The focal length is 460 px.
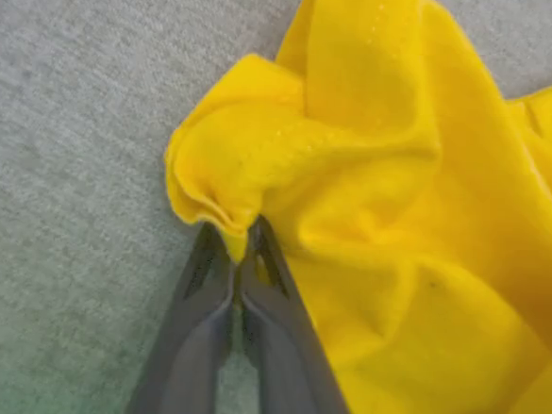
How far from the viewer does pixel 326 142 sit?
9.0cm

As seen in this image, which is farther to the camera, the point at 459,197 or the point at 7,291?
the point at 459,197

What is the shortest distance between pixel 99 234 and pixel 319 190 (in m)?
0.046

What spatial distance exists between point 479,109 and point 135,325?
83mm

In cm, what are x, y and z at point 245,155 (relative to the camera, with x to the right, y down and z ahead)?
(-0.6, -1.0, 8.9)

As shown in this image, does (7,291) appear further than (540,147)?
No

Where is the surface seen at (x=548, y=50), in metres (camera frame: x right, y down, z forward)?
(0.077, -0.045, 0.138)

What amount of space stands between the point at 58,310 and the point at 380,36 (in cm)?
8.2

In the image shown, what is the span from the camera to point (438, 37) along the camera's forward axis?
9.6cm

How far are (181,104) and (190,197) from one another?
0.022 metres

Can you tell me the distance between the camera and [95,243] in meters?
0.090

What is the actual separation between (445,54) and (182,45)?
0.056m

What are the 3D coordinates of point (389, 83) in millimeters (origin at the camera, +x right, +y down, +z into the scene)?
(22, -24, 92)

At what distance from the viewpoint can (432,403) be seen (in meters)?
0.104

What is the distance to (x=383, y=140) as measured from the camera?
9.2cm

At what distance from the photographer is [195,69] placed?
0.337ft

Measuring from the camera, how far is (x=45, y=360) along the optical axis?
0.278ft

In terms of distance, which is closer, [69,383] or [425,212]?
[69,383]

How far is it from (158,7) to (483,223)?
0.087m

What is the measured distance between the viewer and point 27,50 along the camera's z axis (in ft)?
0.299

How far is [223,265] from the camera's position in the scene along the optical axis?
0.089 m
